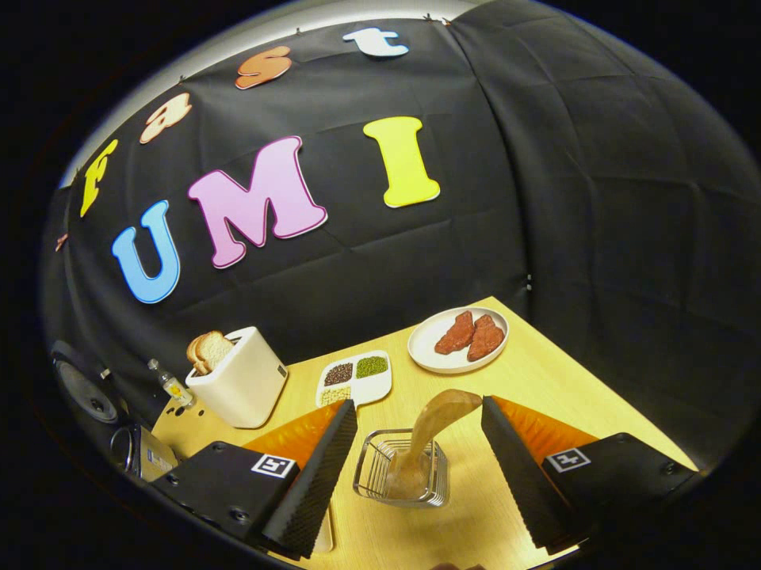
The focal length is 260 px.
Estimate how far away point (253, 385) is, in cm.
40.0
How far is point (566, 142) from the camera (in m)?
0.503
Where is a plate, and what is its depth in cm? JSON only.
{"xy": [443, 365], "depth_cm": 43.4}
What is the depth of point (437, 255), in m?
0.723
